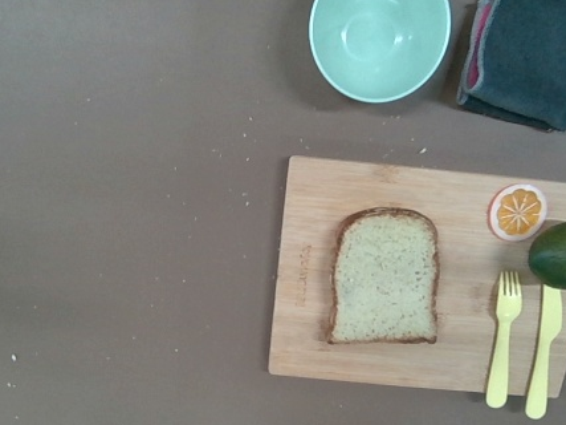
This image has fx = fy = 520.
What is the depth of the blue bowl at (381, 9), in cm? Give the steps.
Actual size ≈ 11.9 cm
Opposite edges: (309, 25), (450, 25)
Size in the image = 450 − 309 = 141 px
Distance = focal length × actual size / size in the image = 520 × 11.9 / 141 = 43.9 cm
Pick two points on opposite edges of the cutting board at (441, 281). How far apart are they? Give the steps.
Actual size ≈ 23.7 cm
Opposite edges: (431, 387), (452, 172)
Size in the image = √((452 − 431)² + (387 − 172)²) = 216 px
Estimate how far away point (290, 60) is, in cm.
49.2
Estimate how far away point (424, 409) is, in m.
0.593
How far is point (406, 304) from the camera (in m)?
0.528
